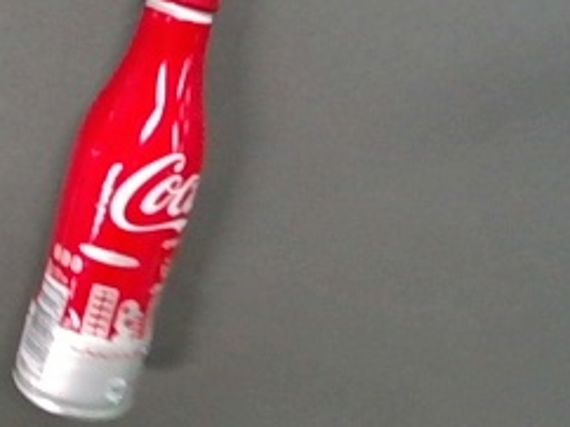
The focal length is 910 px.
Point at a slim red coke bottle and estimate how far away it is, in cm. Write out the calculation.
Location: (137, 152)
Endpoints: (70, 170), (192, 205)
Apparent size = √((192 - 70)² + (205 - 170)²) = 127 px
Actual size ≈ 4.7 cm
Distance from the camera = focal length × actual size / apparent size = 910 × 4.7 / 127 = 33.7 cm
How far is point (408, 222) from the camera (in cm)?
39.0
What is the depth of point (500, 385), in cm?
40.8
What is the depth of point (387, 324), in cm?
40.0
